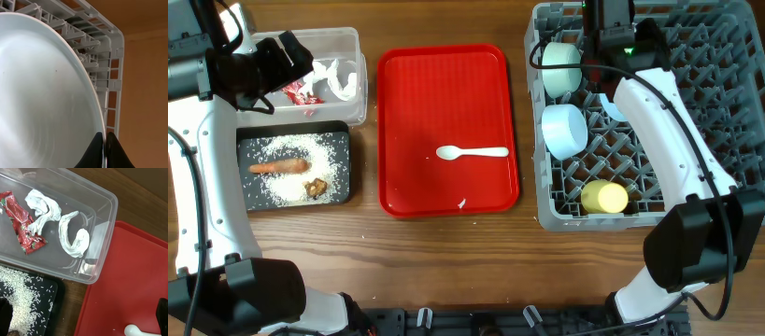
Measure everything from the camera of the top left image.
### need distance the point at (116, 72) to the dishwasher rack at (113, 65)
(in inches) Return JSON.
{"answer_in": 0.9}

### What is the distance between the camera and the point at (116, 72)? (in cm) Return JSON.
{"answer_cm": 42.5}

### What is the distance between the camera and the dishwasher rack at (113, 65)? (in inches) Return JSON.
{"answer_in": 16.9}

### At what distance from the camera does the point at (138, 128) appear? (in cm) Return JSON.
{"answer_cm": 54.7}

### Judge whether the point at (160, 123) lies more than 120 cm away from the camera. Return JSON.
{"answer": false}

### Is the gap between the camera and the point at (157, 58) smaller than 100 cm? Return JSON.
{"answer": true}

